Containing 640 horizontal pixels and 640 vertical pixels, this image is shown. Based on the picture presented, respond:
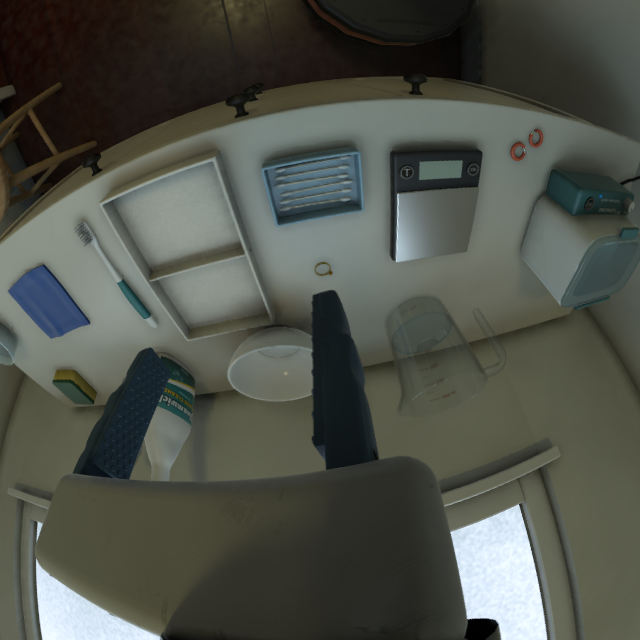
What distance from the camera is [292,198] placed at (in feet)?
0.902

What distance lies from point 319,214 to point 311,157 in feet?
0.207

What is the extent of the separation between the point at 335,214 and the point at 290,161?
0.237 feet

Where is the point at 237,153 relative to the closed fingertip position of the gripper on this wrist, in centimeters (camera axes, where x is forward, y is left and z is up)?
(9.7, 7.6, 15.2)

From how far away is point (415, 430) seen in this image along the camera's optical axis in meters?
0.459

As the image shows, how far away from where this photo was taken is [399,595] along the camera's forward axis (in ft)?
0.094

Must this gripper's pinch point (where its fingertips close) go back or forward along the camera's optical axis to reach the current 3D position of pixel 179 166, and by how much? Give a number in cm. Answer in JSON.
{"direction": "forward", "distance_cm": 7.8}

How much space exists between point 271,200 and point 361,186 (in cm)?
8.7

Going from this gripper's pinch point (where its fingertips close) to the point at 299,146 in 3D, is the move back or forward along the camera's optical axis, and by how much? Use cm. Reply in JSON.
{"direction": "forward", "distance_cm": 10.2}

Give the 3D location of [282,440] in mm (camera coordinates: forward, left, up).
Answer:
(481, 66, -211)

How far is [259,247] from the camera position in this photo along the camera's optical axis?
1.043 ft

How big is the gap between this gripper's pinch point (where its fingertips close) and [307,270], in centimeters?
22.4

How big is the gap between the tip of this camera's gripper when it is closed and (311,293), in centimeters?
24.8

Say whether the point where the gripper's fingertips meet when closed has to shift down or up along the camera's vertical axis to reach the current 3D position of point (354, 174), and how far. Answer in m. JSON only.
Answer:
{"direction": "up", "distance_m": 0.141}

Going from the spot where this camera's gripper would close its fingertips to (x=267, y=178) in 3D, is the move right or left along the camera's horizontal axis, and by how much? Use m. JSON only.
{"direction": "left", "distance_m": 0.049}

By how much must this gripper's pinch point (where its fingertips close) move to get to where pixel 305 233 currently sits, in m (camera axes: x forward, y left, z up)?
(0.176, 0.015, 0.093)

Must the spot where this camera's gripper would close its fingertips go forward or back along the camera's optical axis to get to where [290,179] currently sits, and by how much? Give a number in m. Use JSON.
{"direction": "forward", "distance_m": 0.122}

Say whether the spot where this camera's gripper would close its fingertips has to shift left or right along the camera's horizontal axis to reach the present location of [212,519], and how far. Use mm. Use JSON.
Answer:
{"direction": "left", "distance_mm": 22}

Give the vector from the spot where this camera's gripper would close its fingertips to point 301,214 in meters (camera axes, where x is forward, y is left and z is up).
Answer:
(0.151, 0.018, 0.106)

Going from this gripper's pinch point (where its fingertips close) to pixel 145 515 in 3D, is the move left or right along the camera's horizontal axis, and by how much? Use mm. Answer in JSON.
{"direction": "left", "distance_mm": 42}
